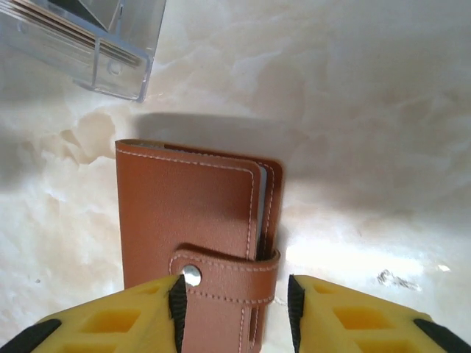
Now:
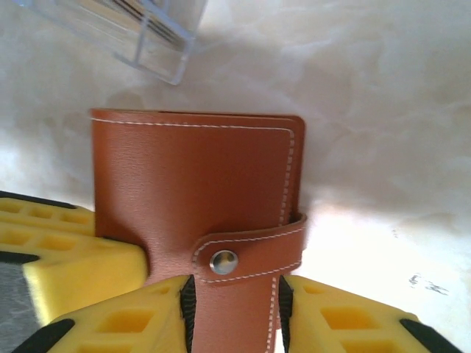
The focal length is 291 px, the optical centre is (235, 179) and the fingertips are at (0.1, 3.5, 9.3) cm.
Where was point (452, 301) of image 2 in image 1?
[421, 295]
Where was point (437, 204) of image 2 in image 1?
[396, 202]
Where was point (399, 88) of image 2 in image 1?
[349, 92]
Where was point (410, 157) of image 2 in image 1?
[366, 158]
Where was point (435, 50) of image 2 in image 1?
[377, 54]
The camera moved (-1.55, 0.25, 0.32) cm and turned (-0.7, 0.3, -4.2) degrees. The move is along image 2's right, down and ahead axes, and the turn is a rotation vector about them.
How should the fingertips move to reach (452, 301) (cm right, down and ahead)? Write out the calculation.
Same point in image 1: (421, 295)
Lens distortion: small
Without the rotation = (421, 295) rotated by (0.7, -0.3, 4.2) degrees = (409, 304)
Parallax in x = 409 - 452 = -43 px
Pixels from centre = 409 - 235 = 174 px
Depth = (focal length * move right - pixels from centre * move ahead) / parallax = (291 * (-1.55) - 174 * 0.32) / (-43) = (-451.05 - 55.68) / (-43) = -506.73 / (-43) = 11.8 cm
Right of the camera ≈ 9.0 cm
Down from the camera ≈ 5.0 cm
From the fingertips = (right, down, depth) - fingertips = (9.0, 5.0, 11.8) - (0.1, 3.5, 9.3) = (8.9, 1.5, 2.5) cm
Between the fingers? no
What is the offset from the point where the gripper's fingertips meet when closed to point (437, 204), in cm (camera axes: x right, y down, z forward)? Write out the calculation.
Same point in image 1: (396, 202)
Lens distortion: small
Without the rotation = (396, 202) rotated by (0.7, -0.3, 4.2) degrees = (392, 210)
Parallax in x = 392 - 437 = -45 px
Pixels from centre = 392 - 235 = 157 px
Depth = (focal length * move right - pixels from centre * move ahead) / parallax = (291 * (-1.55) - 157 * 0.32) / (-45) = (-451.05 - 50.24) / (-45) = -501.29 / (-45) = 11.1 cm
Right of the camera = (x - centre x) * depth / focal length = (437 - 235) * 11.1 / 291 = 7.7 cm
Down from the camera = (y - centre y) * depth / focal length = (204 - 179) * 11.1 / 291 = 1.0 cm
From the fingertips = (right, down, depth) - fingertips = (7.7, 1.0, 11.1) - (0.1, 3.5, 9.3) = (7.6, -2.5, 1.8) cm
Between the fingers? no
